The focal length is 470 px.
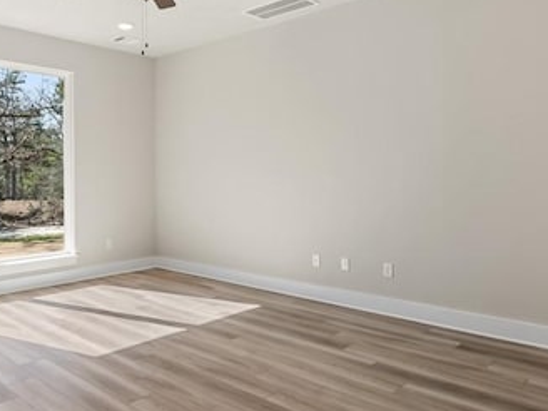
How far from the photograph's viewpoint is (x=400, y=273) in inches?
165

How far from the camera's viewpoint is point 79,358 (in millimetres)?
2979

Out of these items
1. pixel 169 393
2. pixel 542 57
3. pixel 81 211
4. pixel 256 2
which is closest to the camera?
pixel 169 393

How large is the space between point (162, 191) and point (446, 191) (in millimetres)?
3660

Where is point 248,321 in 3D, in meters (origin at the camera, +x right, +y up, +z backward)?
(-0.24, -0.99, -3.94)

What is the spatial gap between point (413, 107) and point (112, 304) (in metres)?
3.23

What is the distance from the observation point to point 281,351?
3.28 metres

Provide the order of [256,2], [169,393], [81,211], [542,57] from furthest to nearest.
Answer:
[81,211], [256,2], [542,57], [169,393]

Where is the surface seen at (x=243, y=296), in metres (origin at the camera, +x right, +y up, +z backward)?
(-0.34, -0.95, -4.79)

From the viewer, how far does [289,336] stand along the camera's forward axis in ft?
11.8

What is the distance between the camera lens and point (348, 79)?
4.46 m

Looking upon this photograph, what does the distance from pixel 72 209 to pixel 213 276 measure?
188cm

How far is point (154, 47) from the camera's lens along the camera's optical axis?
569 centimetres

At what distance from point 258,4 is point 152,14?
1.05 metres

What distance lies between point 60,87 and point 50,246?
1.90m

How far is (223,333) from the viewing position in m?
3.62

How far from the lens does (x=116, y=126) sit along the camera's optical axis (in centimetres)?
577

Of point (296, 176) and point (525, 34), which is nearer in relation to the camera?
point (525, 34)

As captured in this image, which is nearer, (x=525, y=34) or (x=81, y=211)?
(x=525, y=34)

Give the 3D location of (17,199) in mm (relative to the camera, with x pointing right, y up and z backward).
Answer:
(-2891, 65, -4902)

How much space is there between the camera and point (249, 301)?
460 centimetres

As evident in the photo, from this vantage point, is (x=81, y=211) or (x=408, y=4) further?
(x=81, y=211)

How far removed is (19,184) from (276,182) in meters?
2.87
